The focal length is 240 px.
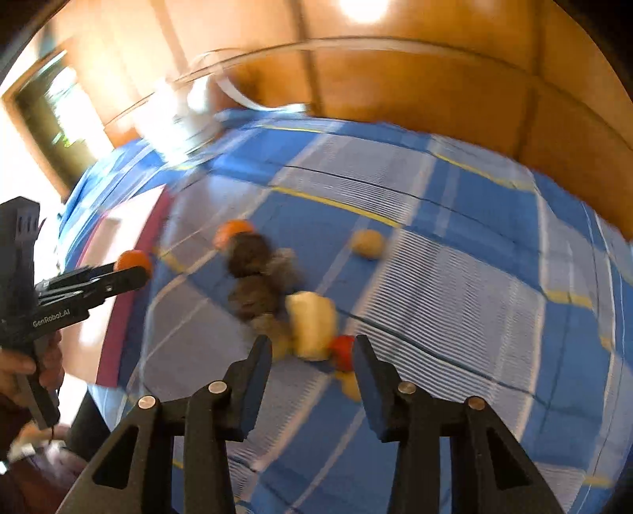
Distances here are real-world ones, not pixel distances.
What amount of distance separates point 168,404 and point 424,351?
17.1 cm

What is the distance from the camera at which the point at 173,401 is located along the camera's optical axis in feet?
0.23

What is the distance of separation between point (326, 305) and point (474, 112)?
382 mm

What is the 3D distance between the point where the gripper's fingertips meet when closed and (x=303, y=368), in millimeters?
60

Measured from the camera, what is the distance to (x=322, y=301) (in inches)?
6.75

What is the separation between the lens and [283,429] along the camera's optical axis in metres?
0.15

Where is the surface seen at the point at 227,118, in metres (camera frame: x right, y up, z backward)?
(-0.211, 0.396, -0.494)

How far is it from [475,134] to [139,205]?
0.58 meters

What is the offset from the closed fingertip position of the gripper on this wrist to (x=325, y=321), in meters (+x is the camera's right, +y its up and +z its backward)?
(0.009, 0.005, -0.036)

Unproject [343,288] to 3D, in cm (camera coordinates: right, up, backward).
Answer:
(2.8, -1.1, -21.0)

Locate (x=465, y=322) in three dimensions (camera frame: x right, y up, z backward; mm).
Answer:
(129, -39, -171)

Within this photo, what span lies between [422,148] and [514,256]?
20.5 centimetres

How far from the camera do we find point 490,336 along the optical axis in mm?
160

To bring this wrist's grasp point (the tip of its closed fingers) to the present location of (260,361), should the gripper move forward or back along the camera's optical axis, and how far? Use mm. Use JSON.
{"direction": "back", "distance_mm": 35}

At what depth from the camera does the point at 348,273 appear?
216mm

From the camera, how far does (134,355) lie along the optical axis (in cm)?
20.1

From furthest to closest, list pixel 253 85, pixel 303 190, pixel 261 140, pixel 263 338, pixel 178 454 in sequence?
1. pixel 253 85
2. pixel 261 140
3. pixel 303 190
4. pixel 178 454
5. pixel 263 338

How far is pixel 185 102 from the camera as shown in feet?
1.08

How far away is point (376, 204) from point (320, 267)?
0.10 m

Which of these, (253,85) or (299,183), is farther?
(253,85)

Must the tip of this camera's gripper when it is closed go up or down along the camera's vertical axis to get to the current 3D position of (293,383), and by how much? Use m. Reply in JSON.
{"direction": "down", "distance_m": 0.046}

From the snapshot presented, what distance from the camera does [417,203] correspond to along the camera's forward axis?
0.24 metres

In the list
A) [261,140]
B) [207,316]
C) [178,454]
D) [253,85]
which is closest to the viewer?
[178,454]

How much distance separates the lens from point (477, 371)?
14.8cm

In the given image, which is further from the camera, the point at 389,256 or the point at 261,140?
the point at 261,140

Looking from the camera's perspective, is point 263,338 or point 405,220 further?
point 405,220

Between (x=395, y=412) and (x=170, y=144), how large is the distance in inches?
21.04
